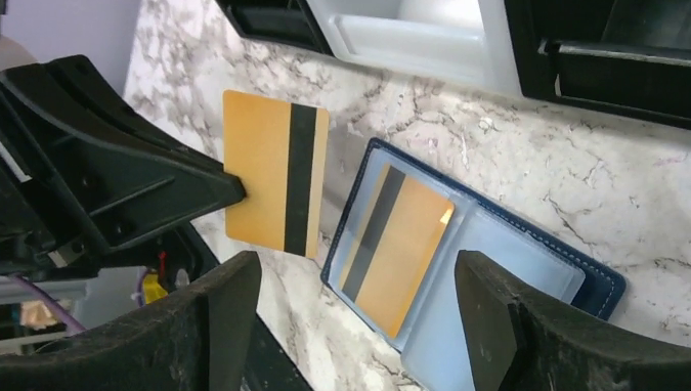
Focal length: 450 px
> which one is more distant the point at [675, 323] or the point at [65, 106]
point at [65, 106]
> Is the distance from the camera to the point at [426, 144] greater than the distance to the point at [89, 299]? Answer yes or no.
No
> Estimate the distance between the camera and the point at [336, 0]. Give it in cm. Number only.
23.1
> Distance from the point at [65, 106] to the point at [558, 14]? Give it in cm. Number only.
22.5
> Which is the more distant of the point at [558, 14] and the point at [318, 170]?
point at [318, 170]
